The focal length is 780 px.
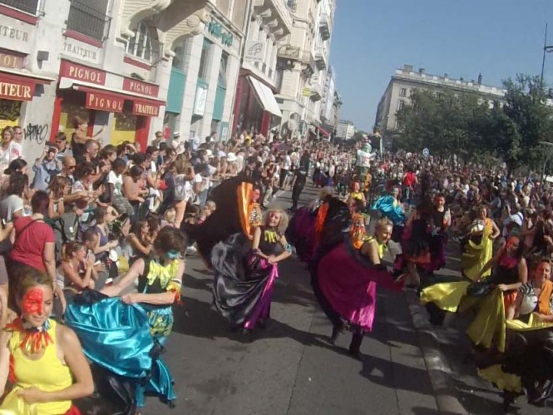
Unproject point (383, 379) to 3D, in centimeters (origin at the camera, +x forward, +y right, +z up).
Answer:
(812, 110, -177)

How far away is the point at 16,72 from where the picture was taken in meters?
13.6

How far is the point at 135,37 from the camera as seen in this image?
70.1ft

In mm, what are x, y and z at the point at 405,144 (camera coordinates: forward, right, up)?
(67062, 10907, 5366)

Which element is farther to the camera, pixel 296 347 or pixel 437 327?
pixel 437 327

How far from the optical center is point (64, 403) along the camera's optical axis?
3.98m

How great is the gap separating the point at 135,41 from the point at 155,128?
3.06 m

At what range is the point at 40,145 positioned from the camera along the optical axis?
625 inches

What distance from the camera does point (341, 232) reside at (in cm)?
1038

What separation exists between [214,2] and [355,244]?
18491mm

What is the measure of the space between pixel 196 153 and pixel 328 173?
36.3 ft

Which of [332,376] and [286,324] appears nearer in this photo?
[332,376]

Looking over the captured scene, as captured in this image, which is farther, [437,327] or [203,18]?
[203,18]

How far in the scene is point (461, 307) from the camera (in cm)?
884

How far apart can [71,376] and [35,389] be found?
206mm

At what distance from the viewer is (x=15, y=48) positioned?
46.3 ft

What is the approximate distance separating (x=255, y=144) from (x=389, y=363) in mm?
21904

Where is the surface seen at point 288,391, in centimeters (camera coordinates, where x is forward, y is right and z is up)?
(724, 11, -170)

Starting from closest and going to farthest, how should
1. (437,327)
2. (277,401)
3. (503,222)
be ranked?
(277,401)
(437,327)
(503,222)

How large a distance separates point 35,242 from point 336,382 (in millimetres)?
3207

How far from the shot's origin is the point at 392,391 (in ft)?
25.6

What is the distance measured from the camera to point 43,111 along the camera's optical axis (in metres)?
15.8

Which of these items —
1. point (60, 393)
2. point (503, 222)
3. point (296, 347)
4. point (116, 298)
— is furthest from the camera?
point (503, 222)
